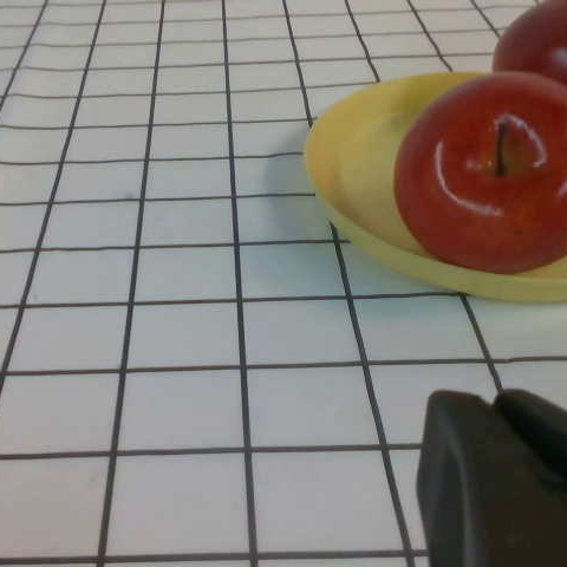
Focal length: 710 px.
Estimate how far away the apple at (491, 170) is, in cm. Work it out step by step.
Physical size ≈ 7.5 cm
Edge pixels: (491, 75), (491, 271)
Size in pixels = 271 - 75 = 196 px
Distance from the camera = focal length * physical size / size in pixels = 710 * 7.5 / 196 = 27.2 cm
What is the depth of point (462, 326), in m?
0.29
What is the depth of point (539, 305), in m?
0.29
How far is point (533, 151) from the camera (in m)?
0.26
